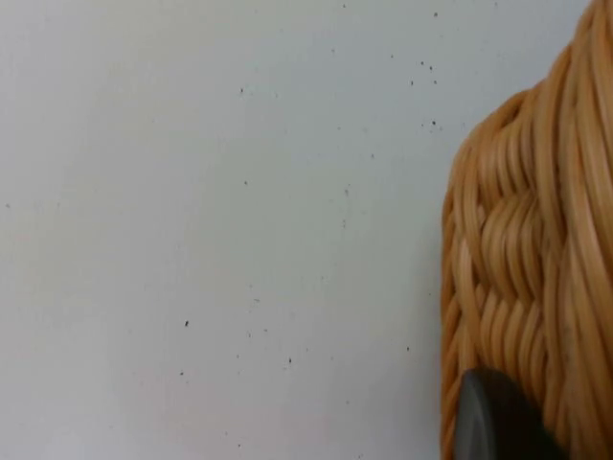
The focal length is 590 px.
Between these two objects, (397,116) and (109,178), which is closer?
(109,178)

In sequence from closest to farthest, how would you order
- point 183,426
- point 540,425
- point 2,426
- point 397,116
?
point 540,425 < point 2,426 < point 183,426 < point 397,116

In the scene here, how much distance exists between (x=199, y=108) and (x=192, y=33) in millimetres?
22

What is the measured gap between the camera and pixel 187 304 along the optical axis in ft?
0.588

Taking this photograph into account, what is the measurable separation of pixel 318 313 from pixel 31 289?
3.55 inches

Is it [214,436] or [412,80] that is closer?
[214,436]

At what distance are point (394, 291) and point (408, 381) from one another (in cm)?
3.5

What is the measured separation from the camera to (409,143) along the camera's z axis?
221 millimetres

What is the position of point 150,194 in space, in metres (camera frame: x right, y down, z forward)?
(-0.047, -0.014, 0.173)

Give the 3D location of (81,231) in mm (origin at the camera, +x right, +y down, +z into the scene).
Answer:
(-63, -3, 164)

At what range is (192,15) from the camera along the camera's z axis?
0.178 metres

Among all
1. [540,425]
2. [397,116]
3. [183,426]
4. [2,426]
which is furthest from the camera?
[397,116]

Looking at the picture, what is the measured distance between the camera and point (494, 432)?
92 mm

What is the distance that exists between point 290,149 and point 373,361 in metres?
0.083

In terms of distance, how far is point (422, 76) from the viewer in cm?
22.5

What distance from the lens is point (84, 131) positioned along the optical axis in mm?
163

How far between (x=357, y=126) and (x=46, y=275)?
0.370 feet

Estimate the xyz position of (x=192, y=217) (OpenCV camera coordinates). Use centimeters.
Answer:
(-3.6, -0.7, 17.9)

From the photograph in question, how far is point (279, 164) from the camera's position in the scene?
0.194m

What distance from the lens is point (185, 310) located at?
17.9 centimetres

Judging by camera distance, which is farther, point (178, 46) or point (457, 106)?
point (457, 106)

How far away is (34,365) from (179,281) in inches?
1.76

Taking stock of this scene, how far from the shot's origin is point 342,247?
0.207 m
